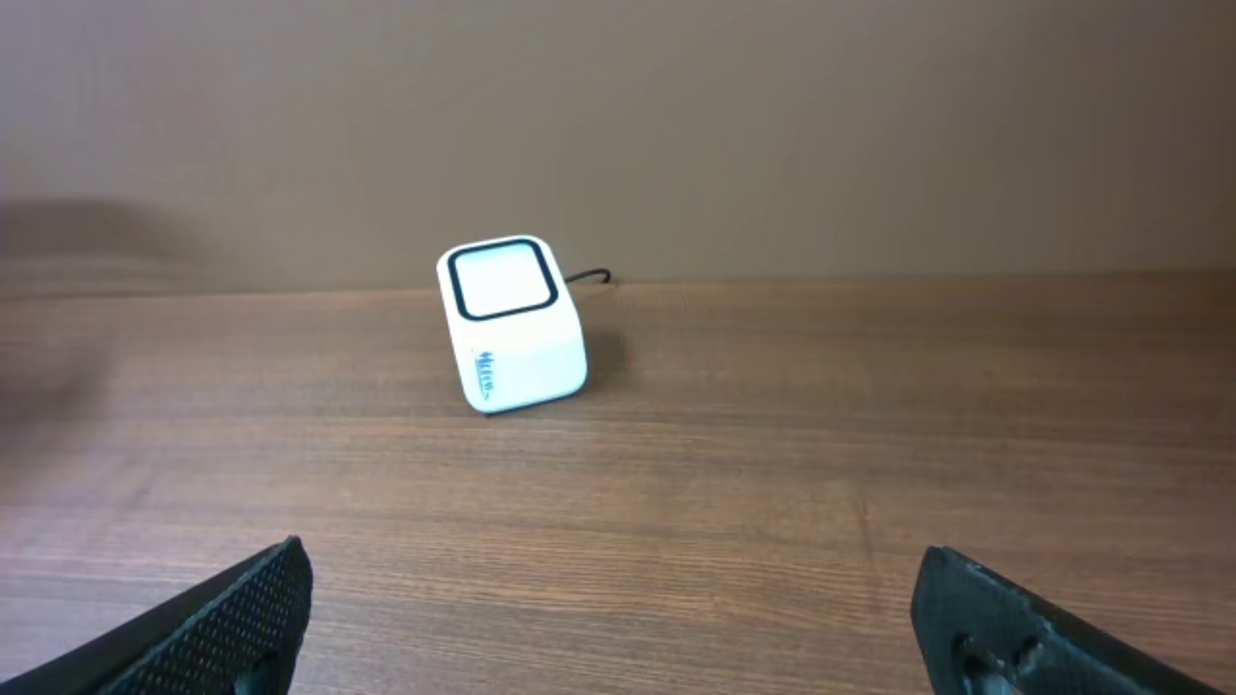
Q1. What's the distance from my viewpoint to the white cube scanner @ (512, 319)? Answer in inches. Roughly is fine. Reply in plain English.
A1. From where the picture was taken, the white cube scanner @ (512, 319) is about 17 inches away.

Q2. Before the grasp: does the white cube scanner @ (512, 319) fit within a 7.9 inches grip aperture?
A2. yes

